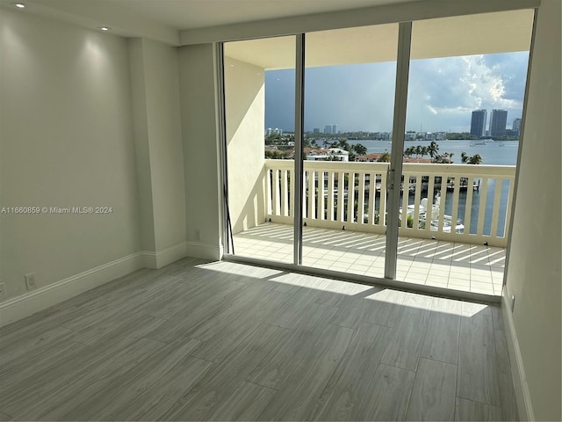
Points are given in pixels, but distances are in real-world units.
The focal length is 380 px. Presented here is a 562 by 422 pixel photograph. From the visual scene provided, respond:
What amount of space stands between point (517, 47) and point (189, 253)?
3.77 meters

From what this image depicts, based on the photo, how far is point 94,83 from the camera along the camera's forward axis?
3408mm

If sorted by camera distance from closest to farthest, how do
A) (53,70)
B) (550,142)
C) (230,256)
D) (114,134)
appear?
1. (550,142)
2. (53,70)
3. (114,134)
4. (230,256)

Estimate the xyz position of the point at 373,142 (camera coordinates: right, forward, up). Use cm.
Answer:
(86, 355, 63)

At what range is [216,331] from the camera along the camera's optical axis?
2.79 meters

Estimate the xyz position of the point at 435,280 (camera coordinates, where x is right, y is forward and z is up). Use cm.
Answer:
(148, 364, -66)

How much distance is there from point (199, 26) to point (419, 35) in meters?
2.09

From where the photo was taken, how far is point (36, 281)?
120 inches

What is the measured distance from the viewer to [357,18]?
3.23 meters

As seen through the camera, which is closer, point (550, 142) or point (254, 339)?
point (550, 142)

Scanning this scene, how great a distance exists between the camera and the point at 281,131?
12.9ft

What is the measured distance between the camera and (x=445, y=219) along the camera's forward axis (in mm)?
4297

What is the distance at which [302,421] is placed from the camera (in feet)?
6.25

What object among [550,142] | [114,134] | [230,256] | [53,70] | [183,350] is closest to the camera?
[550,142]

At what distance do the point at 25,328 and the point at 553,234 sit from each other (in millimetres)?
3369

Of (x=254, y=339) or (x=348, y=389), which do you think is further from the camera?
(x=254, y=339)

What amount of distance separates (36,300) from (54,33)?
2.13 meters

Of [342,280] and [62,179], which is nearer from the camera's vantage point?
[62,179]

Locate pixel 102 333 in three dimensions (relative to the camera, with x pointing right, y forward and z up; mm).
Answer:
(-1294, 2758, -887)

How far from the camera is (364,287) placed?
3.58 metres

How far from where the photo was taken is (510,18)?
9.74 ft

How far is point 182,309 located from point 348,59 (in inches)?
106

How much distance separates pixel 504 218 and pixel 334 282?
78.1 inches
